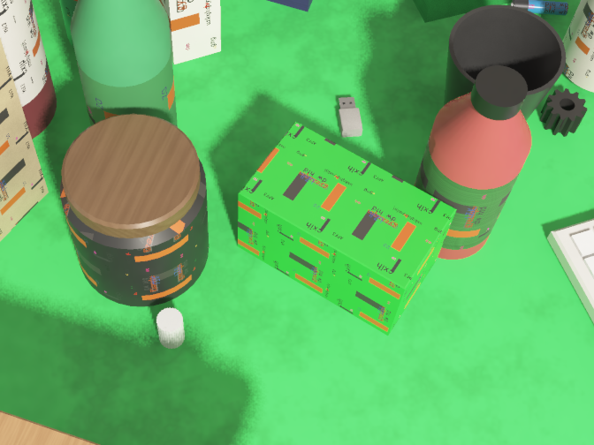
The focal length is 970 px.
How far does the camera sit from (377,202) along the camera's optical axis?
2.011 feet

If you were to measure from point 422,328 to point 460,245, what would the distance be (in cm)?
6.2

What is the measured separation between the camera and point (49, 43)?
75.3 cm

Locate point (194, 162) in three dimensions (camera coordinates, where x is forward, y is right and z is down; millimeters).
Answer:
(579, -62, -36)

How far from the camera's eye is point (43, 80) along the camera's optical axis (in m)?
0.681

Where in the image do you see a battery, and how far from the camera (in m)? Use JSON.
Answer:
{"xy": [542, 6], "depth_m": 0.789}

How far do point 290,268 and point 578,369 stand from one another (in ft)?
0.662

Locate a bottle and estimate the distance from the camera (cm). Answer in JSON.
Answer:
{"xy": [476, 157], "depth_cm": 57.8}

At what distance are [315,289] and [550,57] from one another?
233mm

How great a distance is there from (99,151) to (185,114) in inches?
6.19

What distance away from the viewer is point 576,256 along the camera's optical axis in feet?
2.199

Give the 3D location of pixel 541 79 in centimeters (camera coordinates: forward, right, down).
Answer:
(69.5, 17.5, -10.3)

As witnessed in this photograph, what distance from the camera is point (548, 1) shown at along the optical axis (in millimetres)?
792

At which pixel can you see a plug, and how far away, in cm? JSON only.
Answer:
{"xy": [349, 117], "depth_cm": 72.3}

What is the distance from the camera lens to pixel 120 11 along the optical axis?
55.3 centimetres

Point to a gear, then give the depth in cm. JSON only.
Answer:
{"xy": [563, 112], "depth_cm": 72.3}

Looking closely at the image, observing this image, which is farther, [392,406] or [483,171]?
[392,406]

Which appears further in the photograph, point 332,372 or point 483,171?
point 332,372

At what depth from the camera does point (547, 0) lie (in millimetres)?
806

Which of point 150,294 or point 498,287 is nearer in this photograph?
point 150,294

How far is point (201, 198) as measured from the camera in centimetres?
58.8
